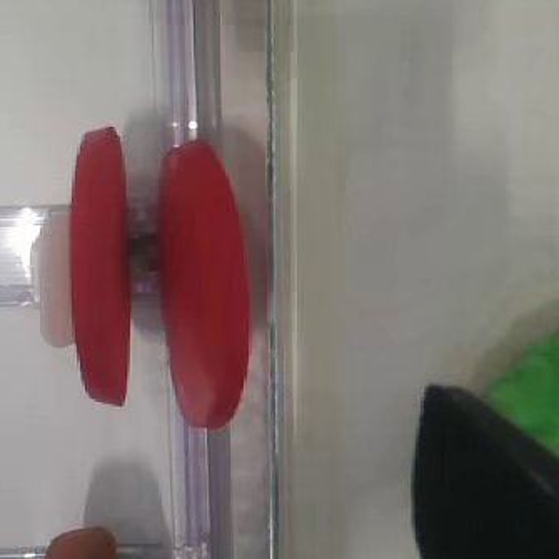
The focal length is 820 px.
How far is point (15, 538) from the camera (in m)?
0.301
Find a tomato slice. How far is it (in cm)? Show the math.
Pixel: (202, 239)
Endpoints: (193, 142), (215, 425)
Span in pixels = √((215 − 193)² + (425 − 142)²) = 284 px
True span ≈ 7.8 cm
Distance from the camera = focal length × true span / span in pixels = 820 × 7.8 / 284 = 22.5 cm
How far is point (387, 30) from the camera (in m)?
0.270
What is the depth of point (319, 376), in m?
0.290
